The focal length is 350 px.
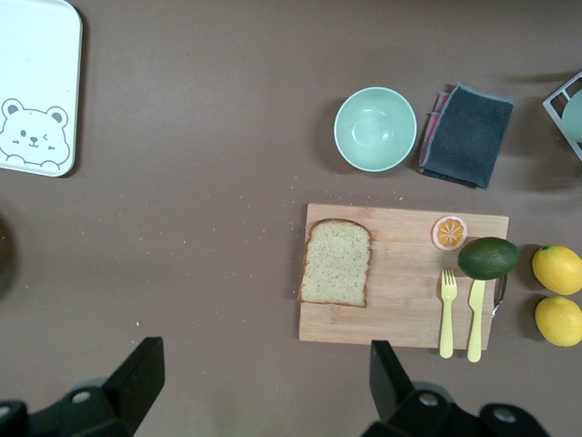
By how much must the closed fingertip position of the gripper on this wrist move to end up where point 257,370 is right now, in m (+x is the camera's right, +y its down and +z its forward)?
(-0.053, 0.210, 0.467)

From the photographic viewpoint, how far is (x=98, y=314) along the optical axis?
61.7 cm

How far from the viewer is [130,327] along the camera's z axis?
0.62 metres

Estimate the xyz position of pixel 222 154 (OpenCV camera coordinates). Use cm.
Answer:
(-11.4, -10.6, 56.7)

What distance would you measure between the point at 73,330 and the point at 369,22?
0.72 m

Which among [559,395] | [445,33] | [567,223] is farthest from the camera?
[559,395]

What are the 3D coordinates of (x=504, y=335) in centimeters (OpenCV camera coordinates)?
(37.1, 20.3, 61.3)

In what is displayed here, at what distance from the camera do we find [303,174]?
0.57 meters

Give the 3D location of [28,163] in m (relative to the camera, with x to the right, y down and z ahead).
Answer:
(-0.433, -0.092, 0.569)

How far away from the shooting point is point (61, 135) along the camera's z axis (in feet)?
1.84

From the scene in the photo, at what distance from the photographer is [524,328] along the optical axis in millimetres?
611

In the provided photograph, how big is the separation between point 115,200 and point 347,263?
0.40 m

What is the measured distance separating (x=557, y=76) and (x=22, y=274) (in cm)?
94.0

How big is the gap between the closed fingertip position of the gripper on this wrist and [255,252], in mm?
433

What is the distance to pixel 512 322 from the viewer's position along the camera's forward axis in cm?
60.9

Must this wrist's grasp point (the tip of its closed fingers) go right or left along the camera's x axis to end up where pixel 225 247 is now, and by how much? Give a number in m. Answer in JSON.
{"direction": "left", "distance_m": 0.104}

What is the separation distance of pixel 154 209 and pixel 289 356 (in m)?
0.35

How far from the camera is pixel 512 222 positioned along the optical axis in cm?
57.9

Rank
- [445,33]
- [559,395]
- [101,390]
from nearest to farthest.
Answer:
[101,390], [445,33], [559,395]

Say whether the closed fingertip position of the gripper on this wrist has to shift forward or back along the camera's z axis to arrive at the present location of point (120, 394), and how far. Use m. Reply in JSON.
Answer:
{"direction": "back", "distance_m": 0.050}

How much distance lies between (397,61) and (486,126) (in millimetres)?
169

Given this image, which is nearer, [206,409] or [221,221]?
[221,221]

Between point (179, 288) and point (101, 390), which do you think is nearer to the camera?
point (101, 390)

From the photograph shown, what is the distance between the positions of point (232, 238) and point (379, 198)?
253mm

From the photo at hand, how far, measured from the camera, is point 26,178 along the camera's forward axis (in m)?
0.58

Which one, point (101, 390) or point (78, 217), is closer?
point (101, 390)

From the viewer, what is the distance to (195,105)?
1.819 feet
